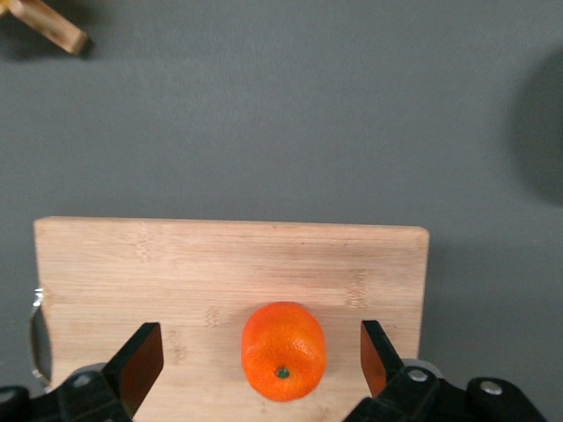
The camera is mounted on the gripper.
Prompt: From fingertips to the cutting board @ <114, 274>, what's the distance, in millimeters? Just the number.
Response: 186

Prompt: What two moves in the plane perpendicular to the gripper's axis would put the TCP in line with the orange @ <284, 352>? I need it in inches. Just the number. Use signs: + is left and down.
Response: -0.4, 1.7

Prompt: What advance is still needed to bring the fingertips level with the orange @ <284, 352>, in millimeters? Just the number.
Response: 76

